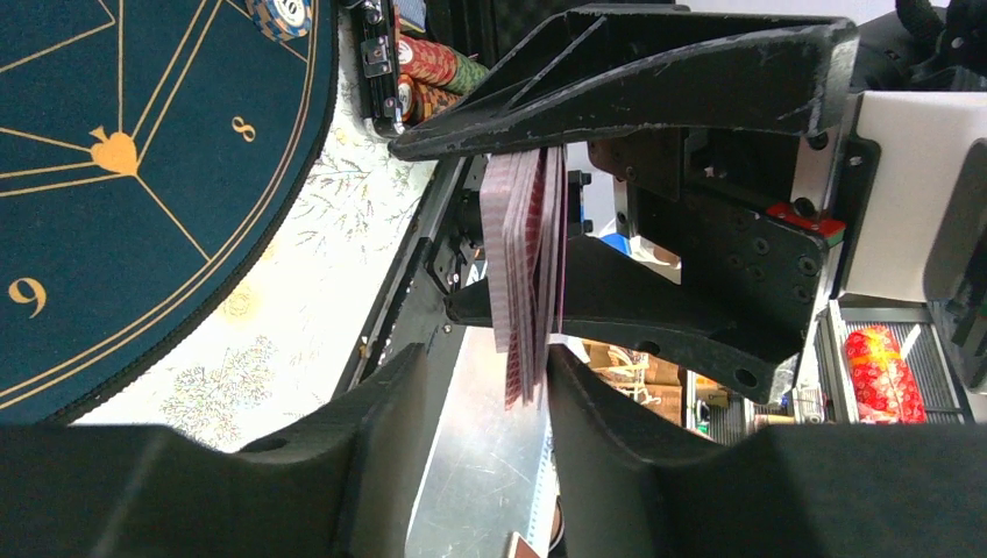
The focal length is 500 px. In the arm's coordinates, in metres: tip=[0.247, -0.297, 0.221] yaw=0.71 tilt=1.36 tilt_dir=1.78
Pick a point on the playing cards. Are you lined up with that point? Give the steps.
Playing cards: at (530, 269)
Spot straight below the gripper: (95, 350)
Gap right in the picture ≈ -0.011 m (as if seen from straight overhead; perspective puts the point's pixel right of the landing spot)
Gap up in the picture ≈ 0.020 m
Picture right, in the arm's axes = (cos(yaw), sin(yaw)) = (cos(0.71), sin(0.71)) = (0.758, 0.652)
Picture up, in the arm's axes = (-sin(yaw), cos(yaw)) = (-0.652, 0.758)
Move = gap right · picture right + gap up · picture up = -0.011 · (0.758, 0.652) + 0.020 · (-0.652, 0.758) = (-0.021, 0.008) m
Target = tip + move = (0.247, -0.297) + (-0.021, 0.008) = (0.226, -0.289) m
Length of the move = √((-0.021)² + 0.008²) = 0.022 m
Lined up (within 0.02 m)? 0.022 ≥ 0.02, so no
